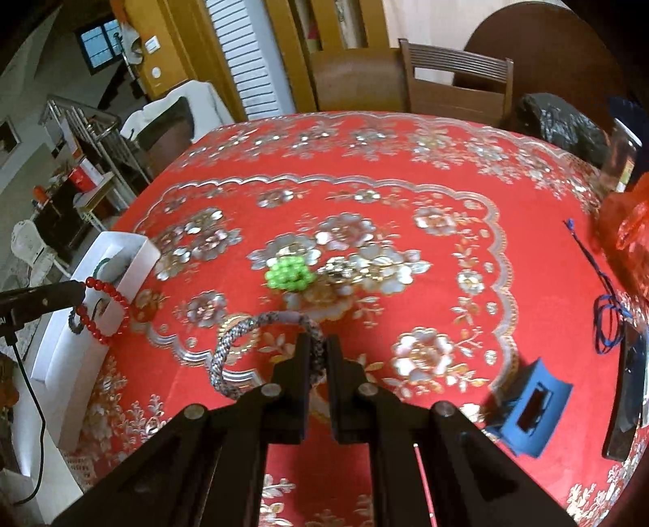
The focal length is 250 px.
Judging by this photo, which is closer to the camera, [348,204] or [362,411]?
[362,411]

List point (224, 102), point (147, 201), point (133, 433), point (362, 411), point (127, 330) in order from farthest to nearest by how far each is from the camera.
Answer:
point (224, 102) → point (147, 201) → point (127, 330) → point (133, 433) → point (362, 411)

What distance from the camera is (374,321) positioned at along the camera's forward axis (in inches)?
7.64

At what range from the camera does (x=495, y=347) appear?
0.156 m

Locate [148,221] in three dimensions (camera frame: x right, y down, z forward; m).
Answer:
(-0.299, -0.102, 0.371)

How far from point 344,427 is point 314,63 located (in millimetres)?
1043

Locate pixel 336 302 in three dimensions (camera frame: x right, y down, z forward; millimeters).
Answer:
(19, 22, 211)

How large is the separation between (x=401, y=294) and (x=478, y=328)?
74 mm

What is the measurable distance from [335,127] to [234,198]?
24.8 centimetres

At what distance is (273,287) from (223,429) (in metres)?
0.167

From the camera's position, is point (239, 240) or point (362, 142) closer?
point (239, 240)

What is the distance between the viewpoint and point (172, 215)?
1.167 ft

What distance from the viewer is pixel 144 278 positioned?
0.281m

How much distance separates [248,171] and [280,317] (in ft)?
1.052

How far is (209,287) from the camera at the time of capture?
0.817ft

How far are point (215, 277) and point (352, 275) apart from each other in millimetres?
144

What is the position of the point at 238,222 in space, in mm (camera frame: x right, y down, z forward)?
(-95, -69, 299)

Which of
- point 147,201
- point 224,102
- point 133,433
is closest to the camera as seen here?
point 133,433

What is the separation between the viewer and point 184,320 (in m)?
0.231

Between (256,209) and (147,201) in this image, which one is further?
(147,201)

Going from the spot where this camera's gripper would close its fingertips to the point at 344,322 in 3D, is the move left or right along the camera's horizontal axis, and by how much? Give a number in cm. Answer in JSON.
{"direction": "right", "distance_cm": 2.4}

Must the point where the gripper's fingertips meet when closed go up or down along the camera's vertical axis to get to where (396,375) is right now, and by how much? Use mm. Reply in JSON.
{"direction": "down", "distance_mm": 36}

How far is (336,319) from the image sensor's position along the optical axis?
20.2 centimetres

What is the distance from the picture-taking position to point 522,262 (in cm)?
18.8

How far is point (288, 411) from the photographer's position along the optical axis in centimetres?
7.4

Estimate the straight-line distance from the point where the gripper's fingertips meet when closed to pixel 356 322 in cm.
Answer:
7.5

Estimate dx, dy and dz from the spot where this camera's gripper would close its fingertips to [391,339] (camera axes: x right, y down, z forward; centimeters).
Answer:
(5.9, 1.2, 5.3)
